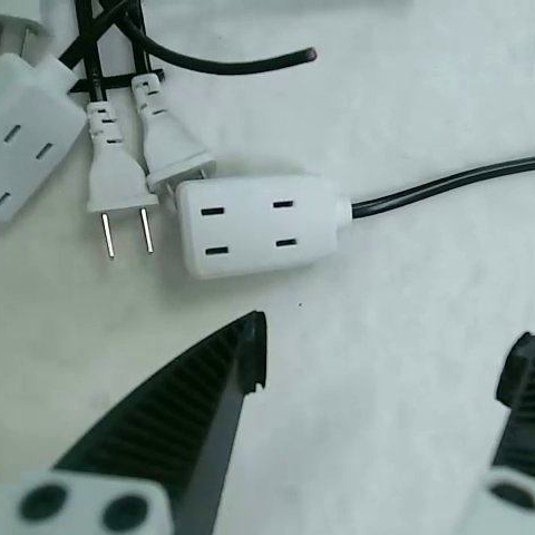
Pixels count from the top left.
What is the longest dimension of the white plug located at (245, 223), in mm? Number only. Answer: 57
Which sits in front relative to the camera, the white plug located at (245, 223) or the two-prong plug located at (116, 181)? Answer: white plug
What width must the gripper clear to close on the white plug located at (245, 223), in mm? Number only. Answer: 30
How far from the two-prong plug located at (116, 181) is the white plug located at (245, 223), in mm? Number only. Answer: 57
